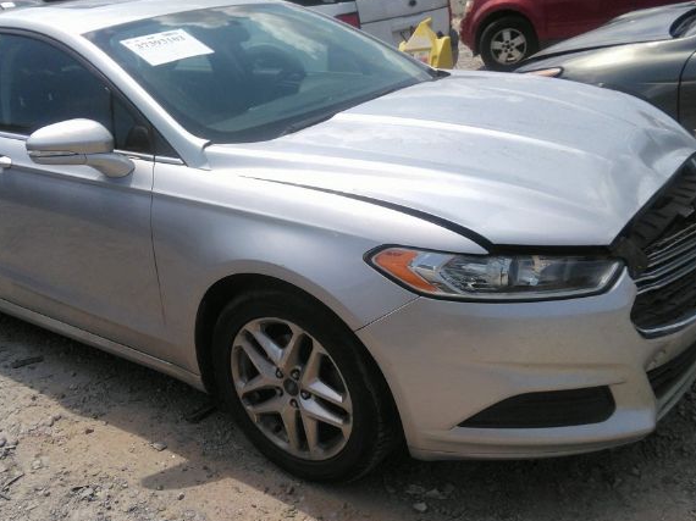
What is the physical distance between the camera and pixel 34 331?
4.34m

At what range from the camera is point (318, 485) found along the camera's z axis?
113 inches

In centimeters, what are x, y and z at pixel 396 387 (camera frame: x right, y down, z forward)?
(14, 38, 245)

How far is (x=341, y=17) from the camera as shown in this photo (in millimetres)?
7900

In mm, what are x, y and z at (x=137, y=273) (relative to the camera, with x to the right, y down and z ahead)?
(-791, 50, 3035)

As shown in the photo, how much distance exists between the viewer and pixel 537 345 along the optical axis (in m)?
2.31

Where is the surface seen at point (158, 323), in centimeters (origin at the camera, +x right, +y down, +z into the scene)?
(-71, 24, 304)

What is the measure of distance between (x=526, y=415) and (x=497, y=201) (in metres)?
0.62

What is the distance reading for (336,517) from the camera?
8.91 ft

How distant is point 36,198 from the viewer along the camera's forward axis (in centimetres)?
334

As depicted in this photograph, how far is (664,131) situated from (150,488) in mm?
2334

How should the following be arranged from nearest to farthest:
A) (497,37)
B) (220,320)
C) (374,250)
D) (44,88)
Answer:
(374,250), (220,320), (44,88), (497,37)

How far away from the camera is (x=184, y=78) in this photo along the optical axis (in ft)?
10.4

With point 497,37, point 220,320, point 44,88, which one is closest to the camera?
point 220,320

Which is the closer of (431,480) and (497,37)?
(431,480)

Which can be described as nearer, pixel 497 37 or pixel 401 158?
pixel 401 158

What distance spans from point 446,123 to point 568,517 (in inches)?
54.6

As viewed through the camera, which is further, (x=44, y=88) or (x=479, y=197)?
(x=44, y=88)

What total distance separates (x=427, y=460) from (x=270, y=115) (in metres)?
1.42

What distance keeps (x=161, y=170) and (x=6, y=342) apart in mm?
1894

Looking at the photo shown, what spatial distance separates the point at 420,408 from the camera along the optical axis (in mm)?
2441

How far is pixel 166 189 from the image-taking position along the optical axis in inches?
114

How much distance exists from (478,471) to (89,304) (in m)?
1.66
